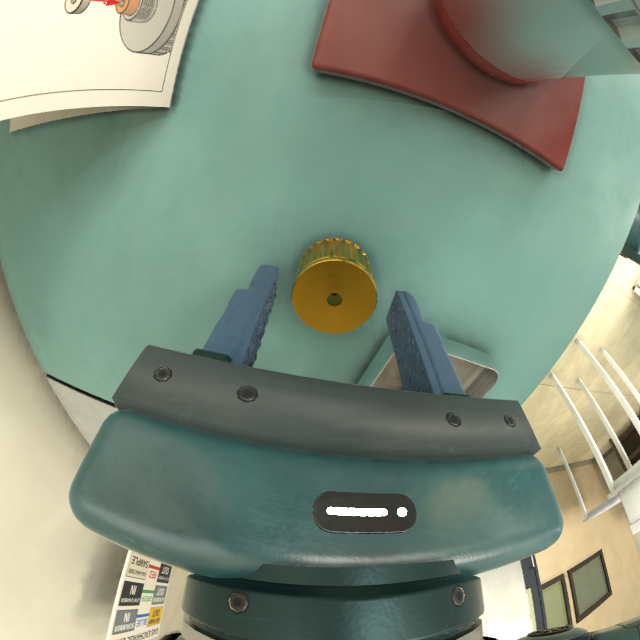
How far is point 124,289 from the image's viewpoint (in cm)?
18.8

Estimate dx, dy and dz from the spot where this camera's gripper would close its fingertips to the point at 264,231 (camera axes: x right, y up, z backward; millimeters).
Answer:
(-41, 39, -10)

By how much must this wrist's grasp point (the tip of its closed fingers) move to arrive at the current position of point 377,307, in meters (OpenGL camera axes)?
(0.031, -0.006, -0.036)

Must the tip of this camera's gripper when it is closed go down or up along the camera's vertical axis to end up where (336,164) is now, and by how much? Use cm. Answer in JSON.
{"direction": "up", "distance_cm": 7.0}

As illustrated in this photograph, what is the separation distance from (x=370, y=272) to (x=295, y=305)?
4.3 centimetres

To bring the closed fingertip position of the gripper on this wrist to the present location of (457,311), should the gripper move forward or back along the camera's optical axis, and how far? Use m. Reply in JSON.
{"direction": "forward", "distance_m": 0.035}

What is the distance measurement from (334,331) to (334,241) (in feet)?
0.168

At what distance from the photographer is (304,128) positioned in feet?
0.416

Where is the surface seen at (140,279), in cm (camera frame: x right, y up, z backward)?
(-13.5, 3.1, -18.2)

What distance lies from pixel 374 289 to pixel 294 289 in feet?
0.134

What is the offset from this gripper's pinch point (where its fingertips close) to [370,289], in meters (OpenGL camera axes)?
(0.018, 0.001, 0.009)

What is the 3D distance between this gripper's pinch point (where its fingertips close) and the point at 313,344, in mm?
67

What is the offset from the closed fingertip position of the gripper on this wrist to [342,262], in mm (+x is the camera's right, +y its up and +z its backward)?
(3, 14, 17)

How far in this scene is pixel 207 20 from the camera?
85 millimetres

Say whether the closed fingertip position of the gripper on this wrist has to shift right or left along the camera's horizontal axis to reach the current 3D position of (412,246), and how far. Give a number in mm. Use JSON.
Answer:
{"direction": "right", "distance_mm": 48}

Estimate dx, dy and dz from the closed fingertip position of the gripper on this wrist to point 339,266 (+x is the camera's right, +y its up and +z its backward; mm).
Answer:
(1, 12, 16)

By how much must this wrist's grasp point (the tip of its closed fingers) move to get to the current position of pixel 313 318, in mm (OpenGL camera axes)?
(-12, -13, -2)

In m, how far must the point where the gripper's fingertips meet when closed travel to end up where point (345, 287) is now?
0.011

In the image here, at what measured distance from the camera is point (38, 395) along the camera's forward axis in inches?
10.72

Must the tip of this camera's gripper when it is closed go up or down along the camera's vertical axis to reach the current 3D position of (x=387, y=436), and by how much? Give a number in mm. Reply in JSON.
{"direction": "down", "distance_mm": 39}
